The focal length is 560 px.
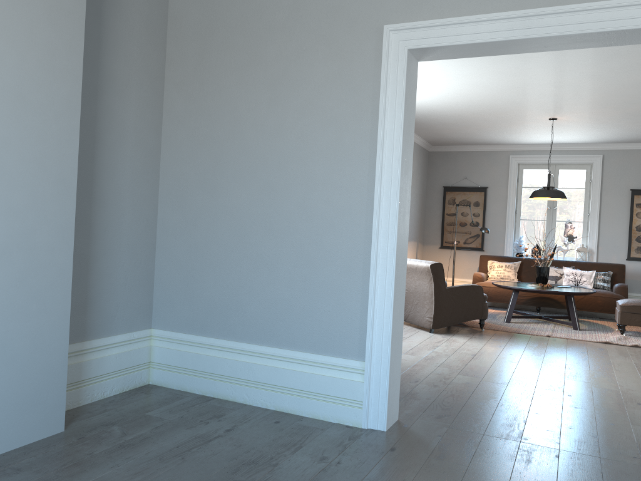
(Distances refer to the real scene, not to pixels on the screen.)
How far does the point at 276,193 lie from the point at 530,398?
7.31 ft

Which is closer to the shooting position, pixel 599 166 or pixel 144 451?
pixel 144 451

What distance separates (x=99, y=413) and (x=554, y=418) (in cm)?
267

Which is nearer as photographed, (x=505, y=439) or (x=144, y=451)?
(x=144, y=451)

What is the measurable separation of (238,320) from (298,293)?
459 millimetres

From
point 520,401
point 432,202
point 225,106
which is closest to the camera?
point 225,106

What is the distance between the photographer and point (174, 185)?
3645mm

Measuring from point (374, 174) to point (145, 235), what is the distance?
1.57 meters

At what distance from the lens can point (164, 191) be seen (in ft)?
12.1

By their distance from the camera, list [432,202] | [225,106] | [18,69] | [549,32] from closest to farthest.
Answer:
[18,69] < [549,32] < [225,106] < [432,202]

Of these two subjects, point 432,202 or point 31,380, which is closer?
point 31,380

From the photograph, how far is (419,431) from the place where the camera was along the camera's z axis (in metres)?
3.04

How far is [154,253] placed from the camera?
145 inches

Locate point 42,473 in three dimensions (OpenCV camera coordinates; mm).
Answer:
(-1148, 977, 2290)

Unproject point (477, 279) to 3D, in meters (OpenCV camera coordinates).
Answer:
(2.47, 0.67, 8.72)

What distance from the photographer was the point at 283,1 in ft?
10.9

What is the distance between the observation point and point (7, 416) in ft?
8.13

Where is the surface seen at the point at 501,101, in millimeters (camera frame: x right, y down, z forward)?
(2170, -1623, 6670)

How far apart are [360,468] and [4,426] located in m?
1.60

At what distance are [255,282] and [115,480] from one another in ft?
4.58

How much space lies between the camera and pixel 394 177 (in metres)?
3.01

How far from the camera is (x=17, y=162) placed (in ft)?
8.05

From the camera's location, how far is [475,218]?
9.85m
